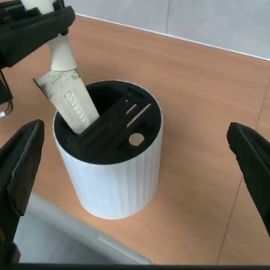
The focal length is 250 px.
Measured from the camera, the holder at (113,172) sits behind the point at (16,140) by 20.5 centimeters.
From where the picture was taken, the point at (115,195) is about 35.2 centimeters away.
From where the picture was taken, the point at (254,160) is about 10.8 centimeters away.
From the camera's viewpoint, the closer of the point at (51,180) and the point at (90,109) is the point at (90,109).
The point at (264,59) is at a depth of 63.9 centimeters.
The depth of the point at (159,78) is 64.9 centimeters.
